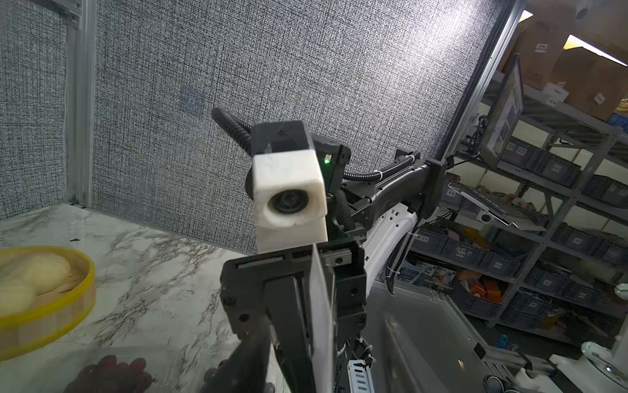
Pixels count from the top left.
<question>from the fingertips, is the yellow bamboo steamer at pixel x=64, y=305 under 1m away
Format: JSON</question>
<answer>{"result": true}</answer>
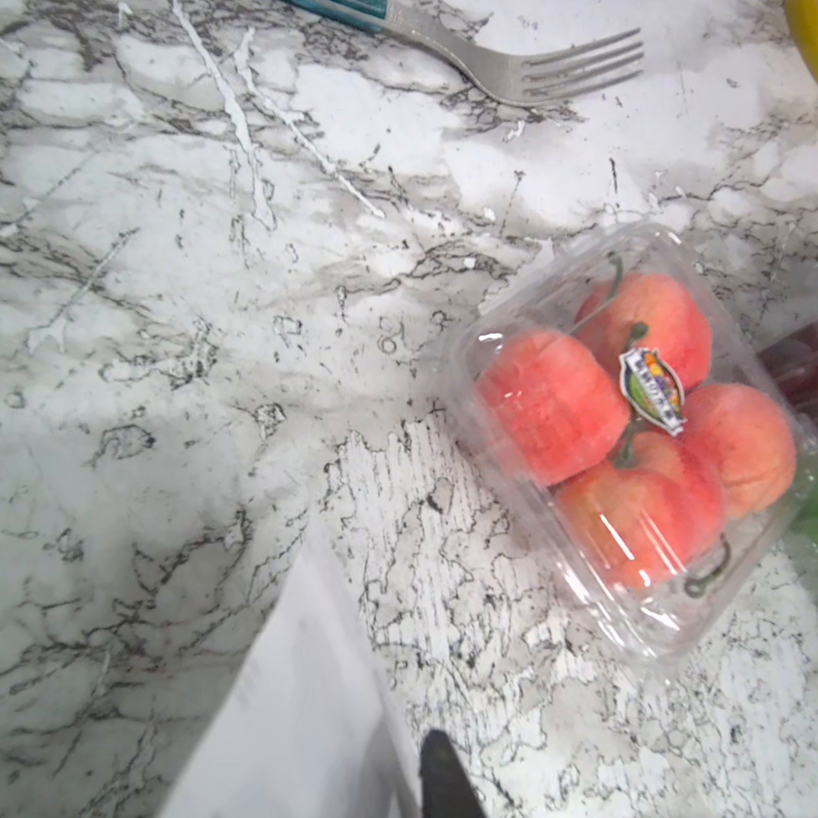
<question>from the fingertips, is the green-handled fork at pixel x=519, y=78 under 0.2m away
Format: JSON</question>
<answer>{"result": false}</answer>
